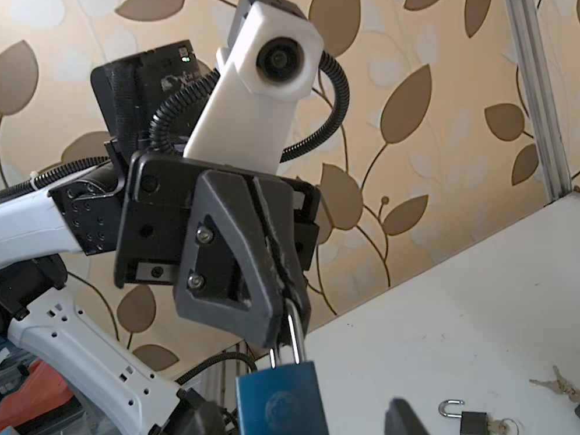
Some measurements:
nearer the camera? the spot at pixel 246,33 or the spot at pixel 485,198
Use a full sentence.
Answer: Measured from the camera, the closer of the spot at pixel 246,33 and the spot at pixel 485,198 is the spot at pixel 246,33.
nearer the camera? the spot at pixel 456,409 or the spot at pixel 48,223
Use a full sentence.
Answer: Measured from the camera, the closer of the spot at pixel 456,409 and the spot at pixel 48,223 is the spot at pixel 48,223.
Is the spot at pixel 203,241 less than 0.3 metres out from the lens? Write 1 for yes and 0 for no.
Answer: 1
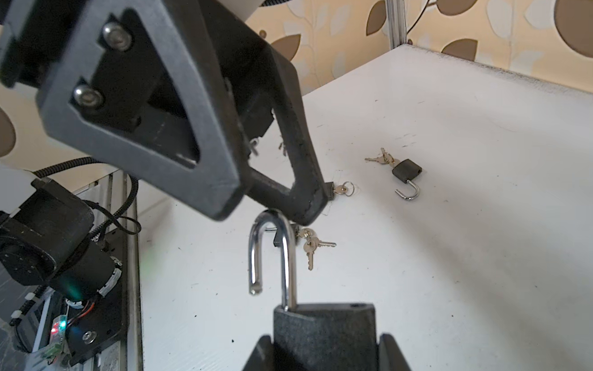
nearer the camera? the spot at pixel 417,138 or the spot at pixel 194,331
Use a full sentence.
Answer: Measured from the camera, the closer of the spot at pixel 417,138 and the spot at pixel 194,331 is the spot at pixel 194,331.
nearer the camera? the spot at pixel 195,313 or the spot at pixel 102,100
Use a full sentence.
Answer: Measured from the camera, the closer of the spot at pixel 195,313 and the spot at pixel 102,100 is the spot at pixel 102,100.
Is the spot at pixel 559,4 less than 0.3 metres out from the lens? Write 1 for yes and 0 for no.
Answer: 0
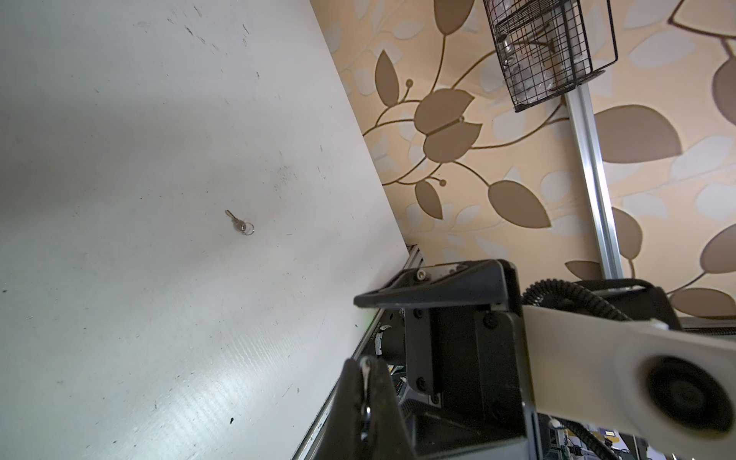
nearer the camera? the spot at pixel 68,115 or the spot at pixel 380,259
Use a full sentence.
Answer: Measured from the camera, the closer of the spot at pixel 68,115 and the spot at pixel 380,259 is the spot at pixel 68,115.
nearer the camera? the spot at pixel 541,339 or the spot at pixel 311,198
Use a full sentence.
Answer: Measured from the camera, the closer of the spot at pixel 541,339 and the spot at pixel 311,198 is the spot at pixel 541,339.
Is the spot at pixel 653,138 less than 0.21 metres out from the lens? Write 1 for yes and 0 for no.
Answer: 0
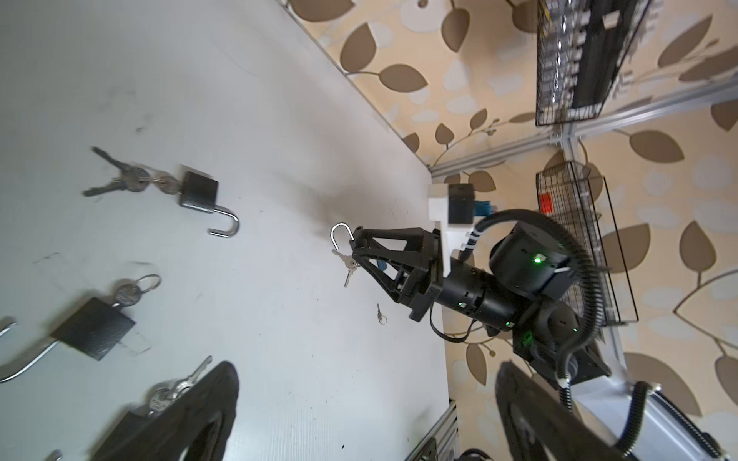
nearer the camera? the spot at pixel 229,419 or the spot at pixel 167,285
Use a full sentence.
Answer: Measured from the camera, the closer of the spot at pixel 229,419 and the spot at pixel 167,285 is the spot at pixel 229,419.
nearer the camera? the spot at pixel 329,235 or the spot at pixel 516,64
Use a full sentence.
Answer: Measured from the camera, the closer of the spot at pixel 329,235 and the spot at pixel 516,64 is the spot at pixel 329,235.
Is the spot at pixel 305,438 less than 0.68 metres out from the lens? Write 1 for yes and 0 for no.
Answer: 1
